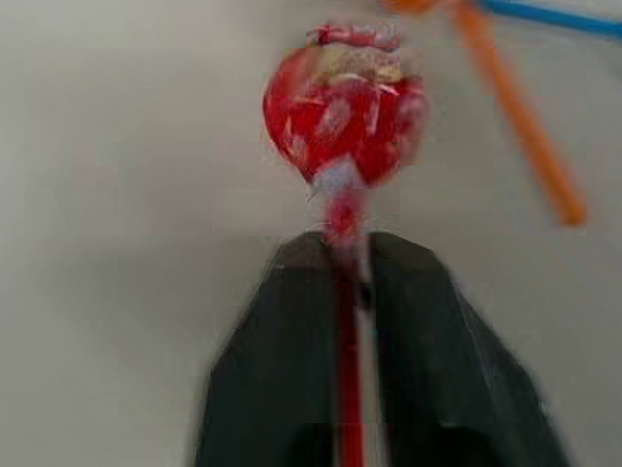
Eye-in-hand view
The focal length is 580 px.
The depth at the point at (170, 125) is 109 mm.
Between the point at (428, 321) and the point at (549, 169), the one closer to the camera is the point at (428, 321).
Looking at the point at (597, 54) and the point at (372, 230), the one further back is the point at (597, 54).
The direct distance between the point at (549, 169) and the point at (243, 31) works out to 74 mm.
Ranking the point at (243, 31) and the point at (379, 328) by depth, the farther comes out as the point at (243, 31).
